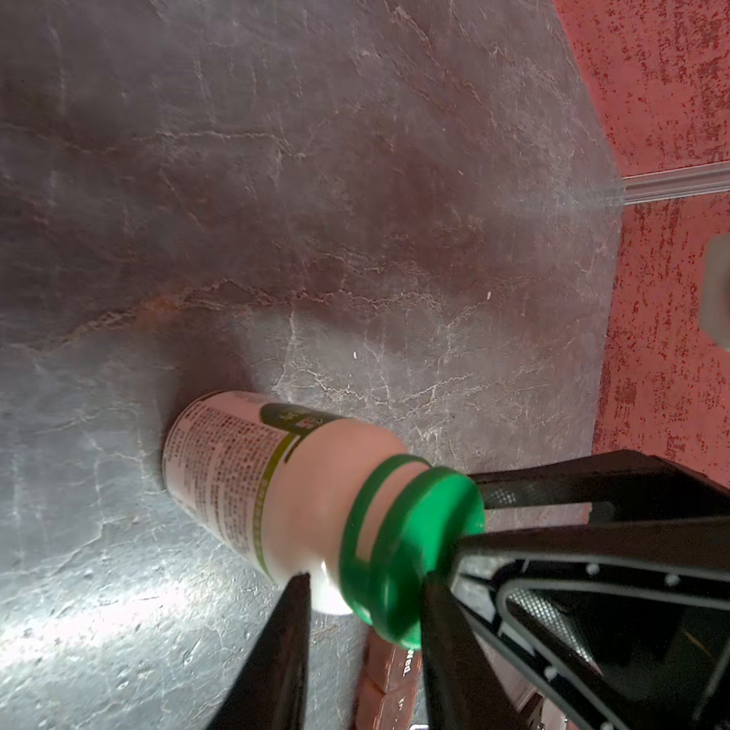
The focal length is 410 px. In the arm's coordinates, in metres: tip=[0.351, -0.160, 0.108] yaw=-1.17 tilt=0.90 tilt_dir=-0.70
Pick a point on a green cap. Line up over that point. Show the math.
Green cap: pixel (437, 510)
Spot straight below the gripper: (362, 600)
Offset right in the image ≈ 0.014 m
Offset up in the image ≈ 0.018 m
Image right, in the arm's axes = (cos(yaw), sin(yaw)) = (cos(-1.17), sin(-1.17)) = (0.390, -0.921)
Image up, in the arm's axes = (-sin(yaw), cos(yaw)) = (0.921, 0.390)
Move = offset right * image right + offset up * image up = 0.014 * (0.390, -0.921) + 0.018 * (0.921, 0.390) = (0.022, -0.006) m
Goal = tip + move = (0.351, -0.160) + (0.022, -0.006) = (0.373, -0.166) m
Distance to move = sqrt(0.022^2 + (-0.006)^2) = 0.023 m
Lined up to begin with (within 0.02 m)? 0.023 >= 0.02, so no
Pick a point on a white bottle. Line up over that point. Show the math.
White bottle: pixel (303, 485)
Spot straight below the gripper: (362, 600)
Offset right in the image ≈ 0.001 m
Offset up in the image ≈ 0.020 m
Image right, in the arm's axes = (cos(yaw), sin(yaw)) = (cos(-1.17), sin(-1.17)) = (0.390, -0.921)
Image up, in the arm's axes = (-sin(yaw), cos(yaw)) = (0.921, 0.390)
Move = offset right * image right + offset up * image up = 0.001 * (0.390, -0.921) + 0.020 * (0.921, 0.390) = (0.019, 0.007) m
Goal = tip + move = (0.351, -0.160) + (0.019, 0.007) = (0.370, -0.153) m
Distance to move = sqrt(0.019^2 + 0.007^2) = 0.02025 m
Lined up to begin with (within 0.02 m)? 0.02025 >= 0.02, so no
